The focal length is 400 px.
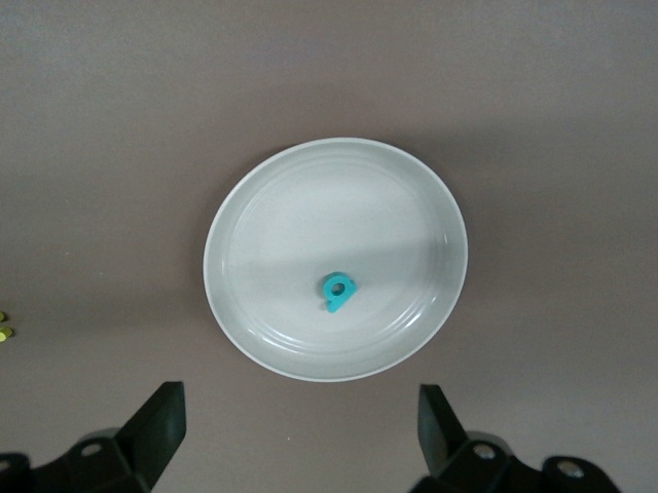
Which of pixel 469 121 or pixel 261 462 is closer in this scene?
pixel 469 121

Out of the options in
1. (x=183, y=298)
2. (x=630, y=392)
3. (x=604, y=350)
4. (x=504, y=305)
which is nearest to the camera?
(x=183, y=298)

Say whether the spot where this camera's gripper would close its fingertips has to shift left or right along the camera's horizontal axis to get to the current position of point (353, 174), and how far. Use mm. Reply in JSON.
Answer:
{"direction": "right", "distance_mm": 26}

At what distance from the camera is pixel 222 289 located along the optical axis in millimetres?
297

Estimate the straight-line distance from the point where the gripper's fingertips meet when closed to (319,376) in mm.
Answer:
175

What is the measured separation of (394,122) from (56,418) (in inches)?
14.76

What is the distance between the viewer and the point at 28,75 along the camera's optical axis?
0.811ft

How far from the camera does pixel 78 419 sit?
0.345 meters

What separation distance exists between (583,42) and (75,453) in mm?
365

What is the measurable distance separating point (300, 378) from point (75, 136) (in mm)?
241

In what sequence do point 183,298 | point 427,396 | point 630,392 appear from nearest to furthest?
point 427,396, point 183,298, point 630,392

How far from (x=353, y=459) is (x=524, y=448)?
18.8cm

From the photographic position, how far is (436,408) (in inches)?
5.02

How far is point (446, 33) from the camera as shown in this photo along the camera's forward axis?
0.269m

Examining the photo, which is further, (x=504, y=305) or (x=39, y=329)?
(x=504, y=305)

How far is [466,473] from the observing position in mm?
95

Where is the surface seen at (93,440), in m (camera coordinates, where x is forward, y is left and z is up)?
(0.108, 0.066, -0.053)

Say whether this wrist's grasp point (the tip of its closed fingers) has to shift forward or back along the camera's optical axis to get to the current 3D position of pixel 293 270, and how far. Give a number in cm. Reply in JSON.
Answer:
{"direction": "forward", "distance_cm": 15.0}

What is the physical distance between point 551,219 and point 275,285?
23.5 cm

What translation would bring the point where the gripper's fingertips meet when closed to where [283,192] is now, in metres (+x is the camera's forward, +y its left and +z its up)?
(0.124, 0.024, 0.100)

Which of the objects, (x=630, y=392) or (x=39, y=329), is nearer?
(x=39, y=329)

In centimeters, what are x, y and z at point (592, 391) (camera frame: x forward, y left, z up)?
(40.6, -26.9, -14.8)

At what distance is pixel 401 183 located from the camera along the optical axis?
0.956 feet

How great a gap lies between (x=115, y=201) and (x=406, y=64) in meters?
0.226

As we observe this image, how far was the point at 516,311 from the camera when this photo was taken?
35.9 cm

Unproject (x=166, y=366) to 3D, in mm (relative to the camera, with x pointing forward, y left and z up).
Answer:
(336, 141, -100)

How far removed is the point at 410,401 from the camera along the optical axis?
0.383m
